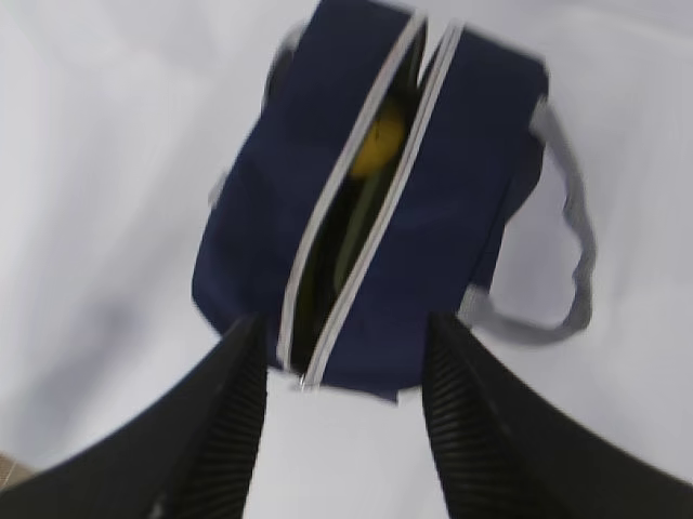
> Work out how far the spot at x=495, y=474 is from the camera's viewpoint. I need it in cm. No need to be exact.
The camera is 7 cm from the spot at x=495, y=474.
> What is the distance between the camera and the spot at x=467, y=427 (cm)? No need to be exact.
Roughly 9 cm.
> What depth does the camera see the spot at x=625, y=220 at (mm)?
Close to 462 mm.
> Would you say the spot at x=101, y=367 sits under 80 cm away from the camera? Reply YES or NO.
YES.
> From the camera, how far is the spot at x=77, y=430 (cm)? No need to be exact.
Around 45 cm.
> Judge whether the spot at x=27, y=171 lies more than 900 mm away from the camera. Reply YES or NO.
NO.
